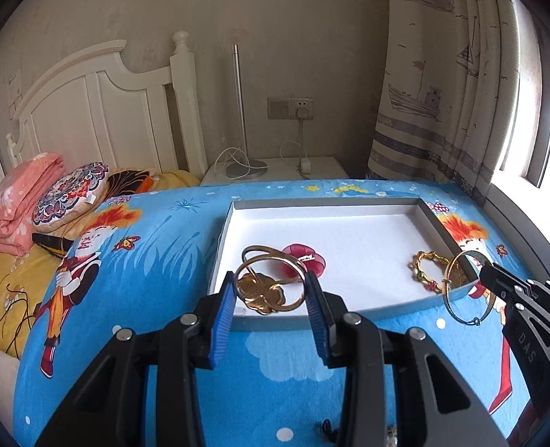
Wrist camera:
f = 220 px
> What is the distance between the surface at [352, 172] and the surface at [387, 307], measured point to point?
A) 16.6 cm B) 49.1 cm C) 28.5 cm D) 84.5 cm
D) 84.5 cm
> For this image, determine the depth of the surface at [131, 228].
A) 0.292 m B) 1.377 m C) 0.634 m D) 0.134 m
A) 0.292 m
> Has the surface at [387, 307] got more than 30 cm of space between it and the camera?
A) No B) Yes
A) No
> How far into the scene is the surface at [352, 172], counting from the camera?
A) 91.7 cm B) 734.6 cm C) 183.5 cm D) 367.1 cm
A) 91.7 cm
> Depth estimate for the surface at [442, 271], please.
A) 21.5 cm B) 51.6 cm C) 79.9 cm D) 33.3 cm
A) 21.5 cm
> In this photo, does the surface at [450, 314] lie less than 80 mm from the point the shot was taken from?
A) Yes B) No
B) No
